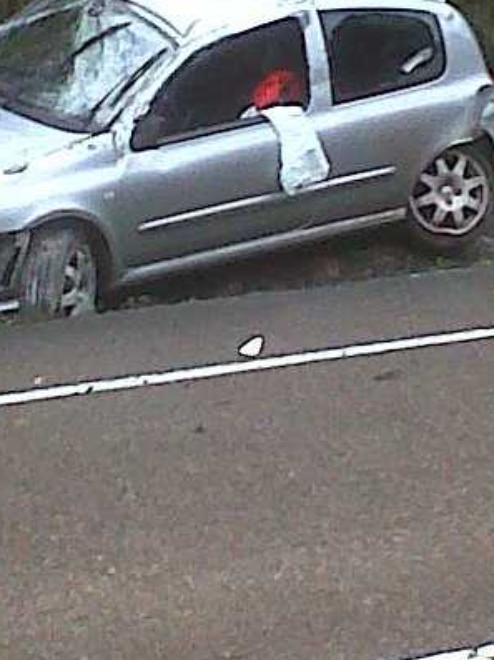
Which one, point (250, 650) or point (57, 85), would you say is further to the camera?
point (57, 85)

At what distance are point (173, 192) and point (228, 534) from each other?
3441 mm

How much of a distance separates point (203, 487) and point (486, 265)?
4.46m

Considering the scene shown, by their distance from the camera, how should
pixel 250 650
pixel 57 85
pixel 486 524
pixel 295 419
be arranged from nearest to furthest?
pixel 250 650
pixel 486 524
pixel 295 419
pixel 57 85

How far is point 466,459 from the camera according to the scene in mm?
7064

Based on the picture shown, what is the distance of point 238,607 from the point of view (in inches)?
223

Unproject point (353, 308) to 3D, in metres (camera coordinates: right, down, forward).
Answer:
(0.57, -0.12, 9.47)

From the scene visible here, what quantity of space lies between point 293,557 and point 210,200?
3.79 metres

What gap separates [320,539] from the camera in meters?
6.23

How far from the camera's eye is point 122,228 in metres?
9.22

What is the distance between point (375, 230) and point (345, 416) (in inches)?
138

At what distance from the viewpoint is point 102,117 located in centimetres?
929

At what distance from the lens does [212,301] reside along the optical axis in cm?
957

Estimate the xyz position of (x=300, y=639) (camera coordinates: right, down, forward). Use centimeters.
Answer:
(17, 96, 548)

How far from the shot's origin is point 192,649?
17.7ft

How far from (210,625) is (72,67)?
491 centimetres

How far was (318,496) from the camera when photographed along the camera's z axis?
262 inches

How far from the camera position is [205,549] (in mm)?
6119

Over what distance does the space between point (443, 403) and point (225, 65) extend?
2.76 metres

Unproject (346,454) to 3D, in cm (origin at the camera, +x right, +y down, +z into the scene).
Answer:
(40, 50, 711)

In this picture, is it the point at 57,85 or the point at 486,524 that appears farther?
the point at 57,85

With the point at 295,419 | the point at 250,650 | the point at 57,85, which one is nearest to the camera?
the point at 250,650

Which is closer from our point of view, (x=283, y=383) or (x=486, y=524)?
(x=486, y=524)
